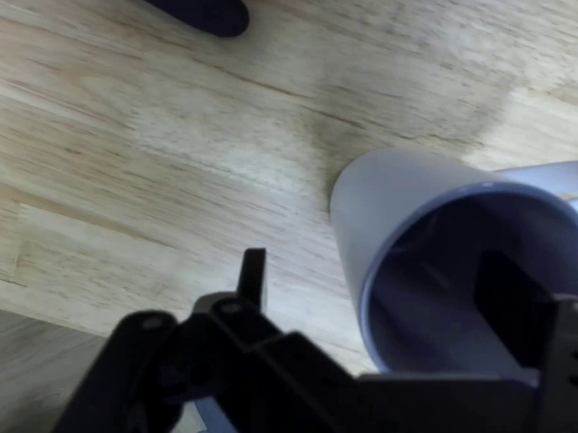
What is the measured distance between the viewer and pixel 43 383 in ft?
3.72

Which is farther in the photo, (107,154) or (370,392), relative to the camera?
(107,154)

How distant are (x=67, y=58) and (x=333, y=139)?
14.7 cm

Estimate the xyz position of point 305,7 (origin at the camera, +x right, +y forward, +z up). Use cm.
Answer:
(0.9, 24.6, 10.9)

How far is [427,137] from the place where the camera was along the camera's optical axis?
0.882 feet

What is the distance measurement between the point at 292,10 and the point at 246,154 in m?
0.08

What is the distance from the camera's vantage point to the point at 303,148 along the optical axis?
26.7cm

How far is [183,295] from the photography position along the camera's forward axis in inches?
11.41

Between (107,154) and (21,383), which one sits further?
(21,383)

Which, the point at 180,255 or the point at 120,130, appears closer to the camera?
the point at 120,130

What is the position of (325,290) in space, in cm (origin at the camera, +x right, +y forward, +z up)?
(2.3, 29.3, -4.6)

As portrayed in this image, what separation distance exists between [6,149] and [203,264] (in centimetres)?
12.6

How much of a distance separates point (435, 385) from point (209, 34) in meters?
0.21

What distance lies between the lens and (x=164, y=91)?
0.26 metres

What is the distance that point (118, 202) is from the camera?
0.890ft

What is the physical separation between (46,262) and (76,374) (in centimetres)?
99.3

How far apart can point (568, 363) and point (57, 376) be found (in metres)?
1.25

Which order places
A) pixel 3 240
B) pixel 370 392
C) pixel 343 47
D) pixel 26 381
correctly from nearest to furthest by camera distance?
pixel 370 392 < pixel 343 47 < pixel 3 240 < pixel 26 381

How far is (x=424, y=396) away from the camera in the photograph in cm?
9.2

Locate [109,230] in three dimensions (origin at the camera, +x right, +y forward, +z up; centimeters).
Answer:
(-10.4, 27.6, -0.8)

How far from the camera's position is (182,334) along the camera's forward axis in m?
0.12

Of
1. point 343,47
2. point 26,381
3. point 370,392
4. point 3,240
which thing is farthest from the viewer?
point 26,381

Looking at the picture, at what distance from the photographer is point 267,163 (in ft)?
0.88
